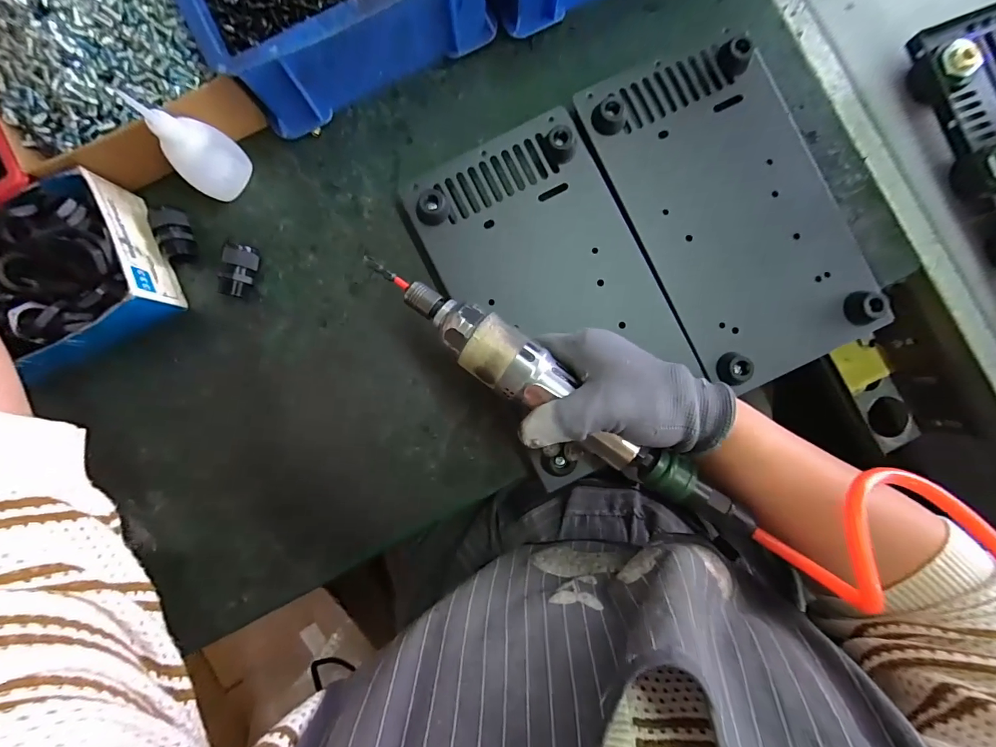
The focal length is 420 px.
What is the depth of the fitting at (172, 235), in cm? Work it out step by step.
Opposite edges: (163, 206), (184, 263)
True size: about 4.8 cm
Size in the image = sqrt((184 - 163)^2 + (263 - 206)^2) = 61 px
Depth = focal length * true size / size in the image = 420 * 4.8 / 61 = 33.0 cm
